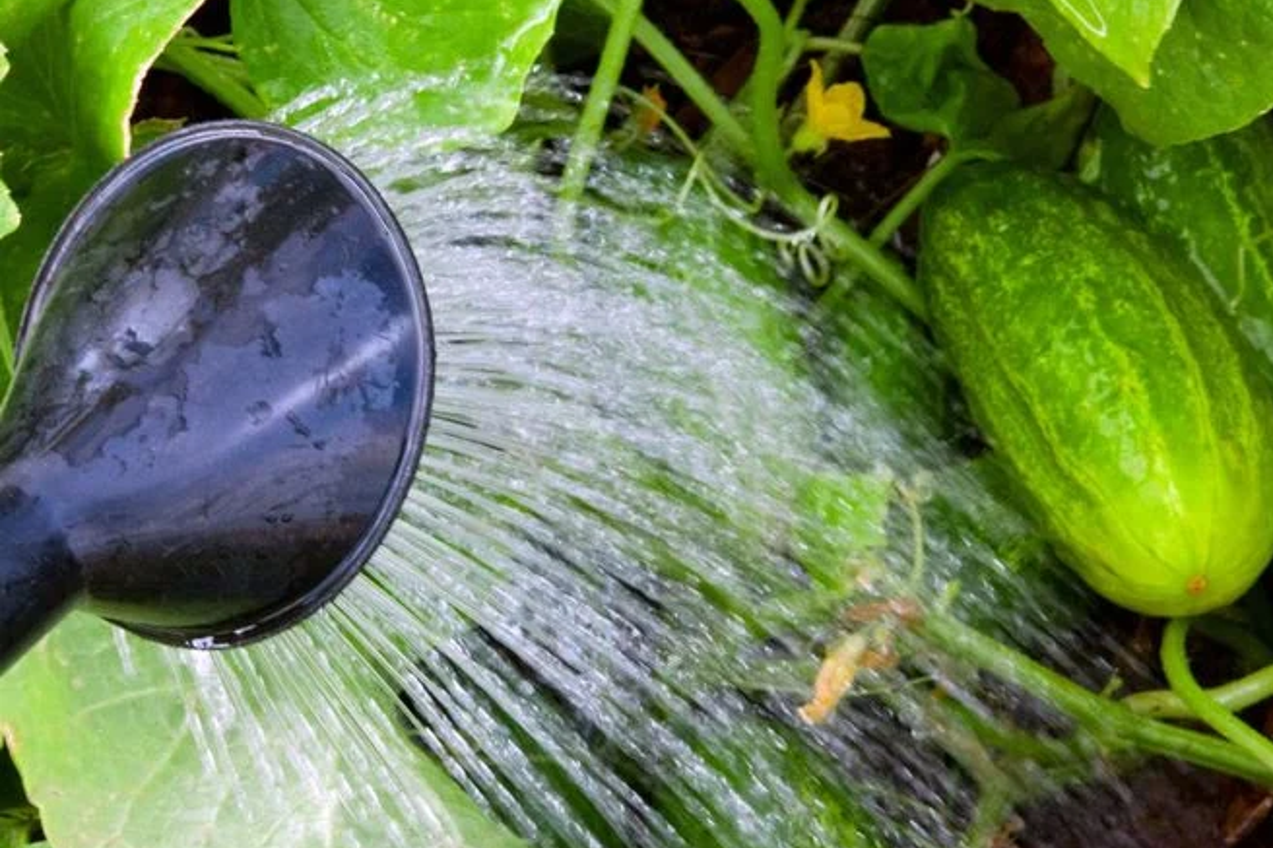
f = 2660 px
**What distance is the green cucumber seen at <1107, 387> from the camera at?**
63.4 cm

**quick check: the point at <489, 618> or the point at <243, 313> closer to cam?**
The point at <243, 313>

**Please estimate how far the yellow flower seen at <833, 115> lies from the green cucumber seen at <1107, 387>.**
11.0 cm

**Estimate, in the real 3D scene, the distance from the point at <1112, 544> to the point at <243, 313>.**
23.3 cm

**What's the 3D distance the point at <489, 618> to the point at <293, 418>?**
17.7 cm

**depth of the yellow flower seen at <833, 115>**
69.0 cm

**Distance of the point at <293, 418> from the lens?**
49.7 cm

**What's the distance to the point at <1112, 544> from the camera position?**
63.5 cm

